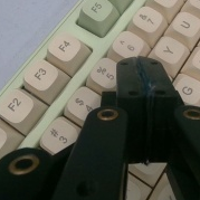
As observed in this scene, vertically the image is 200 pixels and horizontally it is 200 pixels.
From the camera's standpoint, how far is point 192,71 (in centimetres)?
11.8

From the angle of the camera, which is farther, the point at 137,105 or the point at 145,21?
the point at 145,21

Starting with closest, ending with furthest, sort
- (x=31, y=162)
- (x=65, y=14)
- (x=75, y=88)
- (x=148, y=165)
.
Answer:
(x=31, y=162) → (x=148, y=165) → (x=75, y=88) → (x=65, y=14)

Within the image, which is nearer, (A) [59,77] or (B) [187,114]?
(B) [187,114]

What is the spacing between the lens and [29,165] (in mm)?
66

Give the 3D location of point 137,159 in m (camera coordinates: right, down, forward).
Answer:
(0.014, 0.022, 0.089)

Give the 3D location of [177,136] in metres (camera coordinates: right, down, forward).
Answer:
(0.024, 0.011, 0.074)

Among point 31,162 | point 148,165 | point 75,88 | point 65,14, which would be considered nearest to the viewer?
point 31,162

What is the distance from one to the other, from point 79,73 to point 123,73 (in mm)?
36

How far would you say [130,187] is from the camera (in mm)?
103

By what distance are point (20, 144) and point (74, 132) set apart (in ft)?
0.09

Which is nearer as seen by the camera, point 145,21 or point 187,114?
point 187,114

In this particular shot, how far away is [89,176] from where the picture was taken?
0.184 feet

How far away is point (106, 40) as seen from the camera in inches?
5.27

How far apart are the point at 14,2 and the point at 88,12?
9.7 cm

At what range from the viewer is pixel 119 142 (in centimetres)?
6.6

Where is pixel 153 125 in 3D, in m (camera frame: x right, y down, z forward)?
(0.019, 0.009, 0.084)

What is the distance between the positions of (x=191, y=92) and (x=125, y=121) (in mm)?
53

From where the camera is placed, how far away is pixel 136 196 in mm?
102

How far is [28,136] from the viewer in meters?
0.12

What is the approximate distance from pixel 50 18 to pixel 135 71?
4.48 inches

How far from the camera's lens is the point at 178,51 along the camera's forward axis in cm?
12.1

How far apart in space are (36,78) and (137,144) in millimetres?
63
